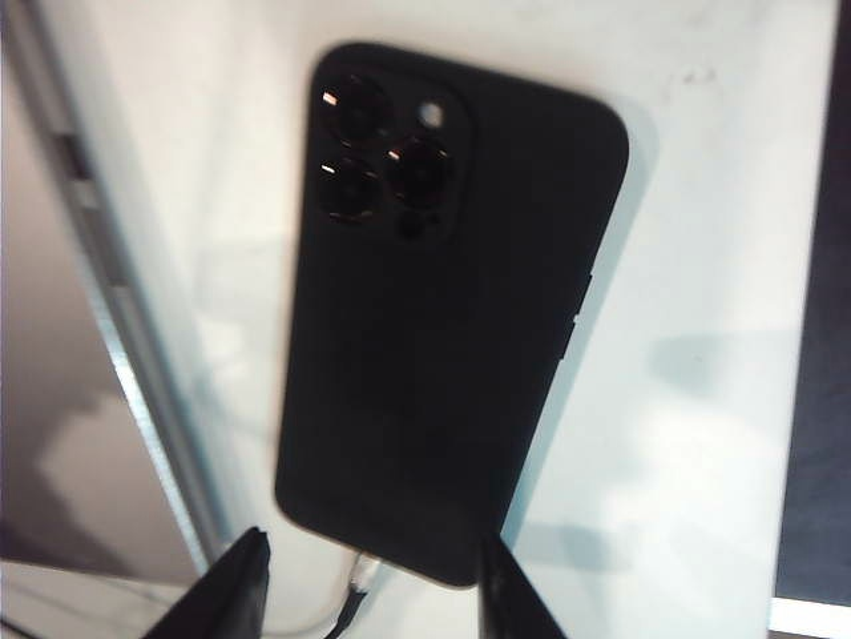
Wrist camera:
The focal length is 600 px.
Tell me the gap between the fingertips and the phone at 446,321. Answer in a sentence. The gap between the jaw tips and the phone at 446,321 is about 0.084 m.
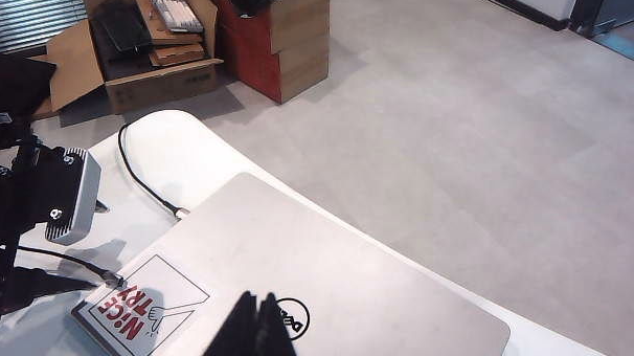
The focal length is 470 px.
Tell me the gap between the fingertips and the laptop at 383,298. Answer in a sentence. The gap between the jaw tips and the laptop at 383,298 is about 0.371 m.
